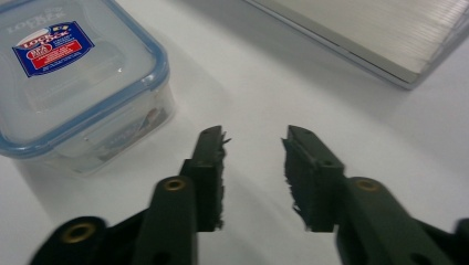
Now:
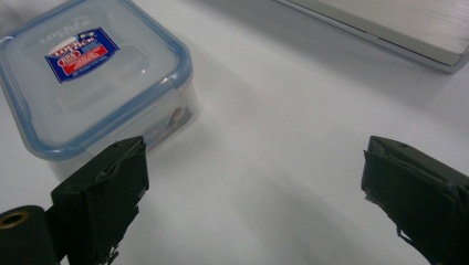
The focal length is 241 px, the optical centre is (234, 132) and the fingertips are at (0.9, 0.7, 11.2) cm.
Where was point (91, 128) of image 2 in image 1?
[60, 126]
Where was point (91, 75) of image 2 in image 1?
[63, 71]
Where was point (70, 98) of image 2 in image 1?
[39, 94]
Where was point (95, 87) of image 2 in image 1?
[67, 84]
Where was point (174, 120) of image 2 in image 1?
[148, 121]
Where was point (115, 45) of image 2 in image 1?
[90, 42]
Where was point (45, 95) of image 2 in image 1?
[11, 89]
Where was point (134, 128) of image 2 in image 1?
[107, 128]
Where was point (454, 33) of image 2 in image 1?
[413, 54]
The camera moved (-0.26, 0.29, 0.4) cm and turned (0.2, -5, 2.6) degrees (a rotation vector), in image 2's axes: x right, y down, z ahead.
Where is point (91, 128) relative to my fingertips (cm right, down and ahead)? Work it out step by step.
Same point in image 1: (60, 126)
Lens distortion: small
With the camera's turn undone = (60, 126) rotated by (-0.2, 5, -2.6) degrees = (90, 134)
Disparity in y = 134 - 128 = 6 px, too small to triangulate
Estimated depth ≈ 11.3 cm
Right of the camera = (x - centre x) · depth / focal length = (91 - 234) · 11.3 / 241 = -6.7 cm
Down from the camera = (y - centre y) · depth / focal length = (128 - 132) · 11.3 / 241 = -0.2 cm
Offset = (right, down, depth) - fingertips = (-6.7, -0.2, 11.3) - (0.9, 0.7, 11.2) = (-7.6, -0.9, 0.1) cm
Between the fingers? no
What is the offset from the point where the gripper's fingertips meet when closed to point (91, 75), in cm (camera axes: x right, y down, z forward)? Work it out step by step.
Same point in image 1: (63, 71)
Lens distortion: small
With the camera's turn undone = (63, 71) rotated by (-0.2, 5, -2.6) degrees = (91, 82)
Disparity in y = 82 - 75 = 7 px, too small to triangulate
Estimated depth ≈ 12.8 cm
Right of the camera = (x - centre x) · depth / focal length = (91 - 234) · 12.8 / 241 = -7.6 cm
Down from the camera = (y - centre y) · depth / focal length = (75 - 132) · 12.8 / 241 = -3.0 cm
Offset = (right, down, depth) - fingertips = (-7.6, -3.0, 12.8) - (0.9, 0.7, 11.2) = (-8.5, -3.7, 1.6) cm
Between the fingers? no
